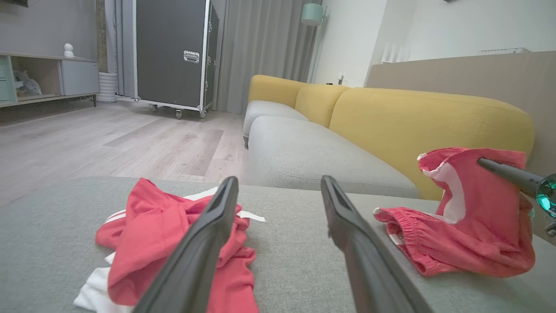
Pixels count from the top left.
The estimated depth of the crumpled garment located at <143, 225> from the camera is 7.8 inches.
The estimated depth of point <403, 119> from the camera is 37.0 inches.
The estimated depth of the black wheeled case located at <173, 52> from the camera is 85.8 inches.
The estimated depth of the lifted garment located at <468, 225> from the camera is 11.5 inches.
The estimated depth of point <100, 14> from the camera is 90.6 inches.
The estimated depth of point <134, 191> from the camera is 10.5 inches.
